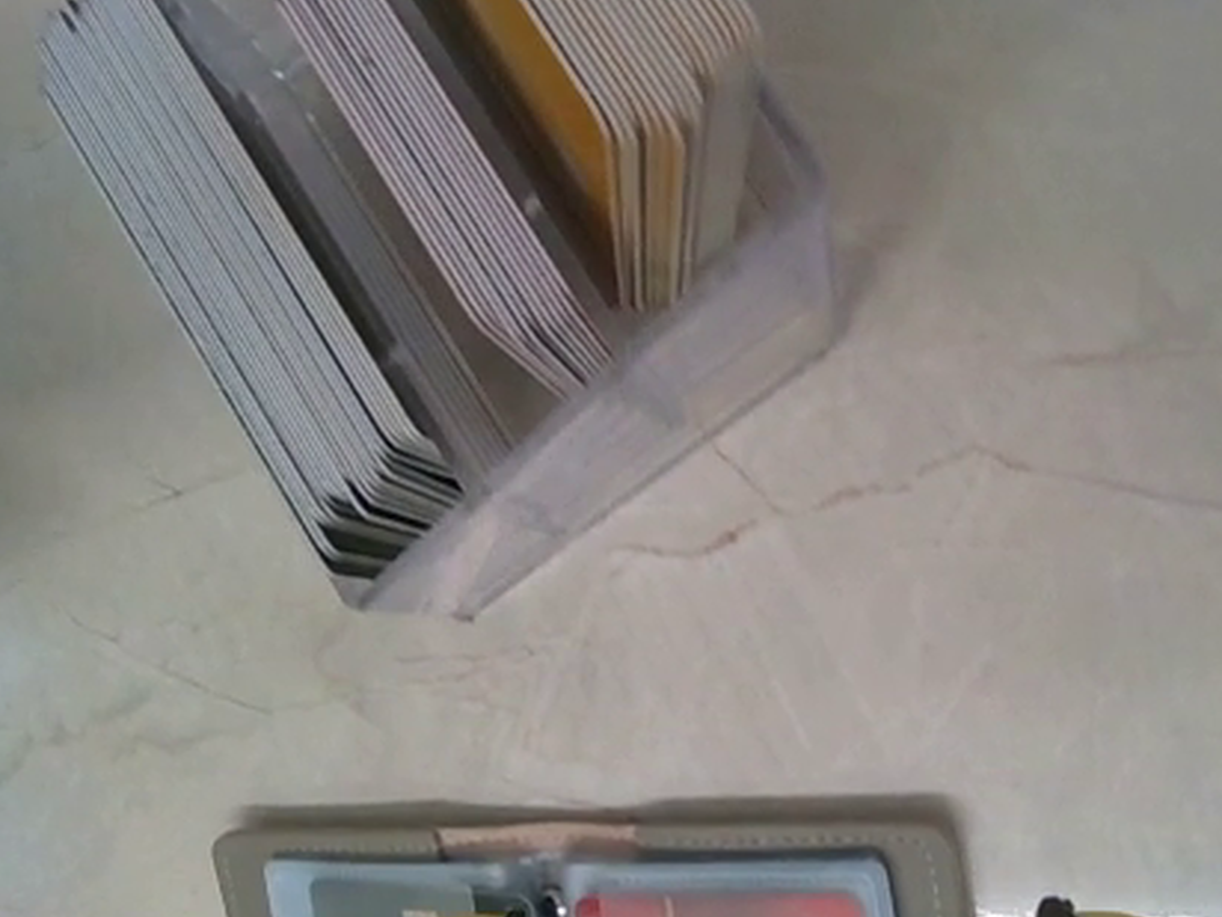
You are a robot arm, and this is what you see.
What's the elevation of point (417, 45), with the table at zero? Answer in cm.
6.6
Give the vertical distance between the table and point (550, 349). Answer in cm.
6.3
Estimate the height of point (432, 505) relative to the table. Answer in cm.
4.8
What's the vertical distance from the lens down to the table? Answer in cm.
18.8
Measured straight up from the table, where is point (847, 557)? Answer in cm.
0.0
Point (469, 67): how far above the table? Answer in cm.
6.0
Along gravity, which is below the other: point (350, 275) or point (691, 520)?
point (691, 520)
